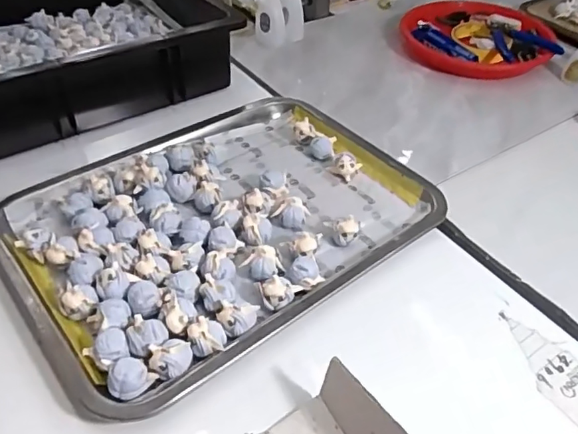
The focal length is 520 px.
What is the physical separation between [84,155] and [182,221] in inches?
6.96

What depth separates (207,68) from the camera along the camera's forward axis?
1.988ft

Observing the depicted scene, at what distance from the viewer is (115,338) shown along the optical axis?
0.350 m

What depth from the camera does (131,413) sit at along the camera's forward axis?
320 millimetres

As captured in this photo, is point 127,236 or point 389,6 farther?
point 389,6

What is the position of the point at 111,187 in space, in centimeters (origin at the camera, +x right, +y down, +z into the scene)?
(-15.6, -2.6, 46.8)

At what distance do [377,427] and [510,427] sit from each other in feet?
0.326

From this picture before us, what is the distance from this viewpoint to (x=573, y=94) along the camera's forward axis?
2.084 ft

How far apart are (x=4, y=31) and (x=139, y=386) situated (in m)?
0.581

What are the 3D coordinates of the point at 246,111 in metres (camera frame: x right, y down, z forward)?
(-0.045, -0.114, 0.563)

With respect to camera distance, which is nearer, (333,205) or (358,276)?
(358,276)

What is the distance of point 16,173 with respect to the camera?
514 millimetres

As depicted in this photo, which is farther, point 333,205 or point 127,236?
point 333,205

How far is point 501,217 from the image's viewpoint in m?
0.494

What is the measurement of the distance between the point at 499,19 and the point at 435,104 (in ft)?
0.662

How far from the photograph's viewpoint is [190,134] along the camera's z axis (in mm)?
532

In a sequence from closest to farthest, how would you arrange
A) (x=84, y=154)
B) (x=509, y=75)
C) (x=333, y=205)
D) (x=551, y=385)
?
(x=551, y=385) < (x=333, y=205) < (x=84, y=154) < (x=509, y=75)

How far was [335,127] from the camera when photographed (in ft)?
1.757

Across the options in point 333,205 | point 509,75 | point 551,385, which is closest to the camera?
point 551,385

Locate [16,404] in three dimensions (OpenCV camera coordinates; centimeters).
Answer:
(-17.4, 12.0, 34.2)

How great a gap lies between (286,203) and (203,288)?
108mm

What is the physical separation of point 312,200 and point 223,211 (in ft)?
0.289

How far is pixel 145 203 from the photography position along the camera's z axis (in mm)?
448
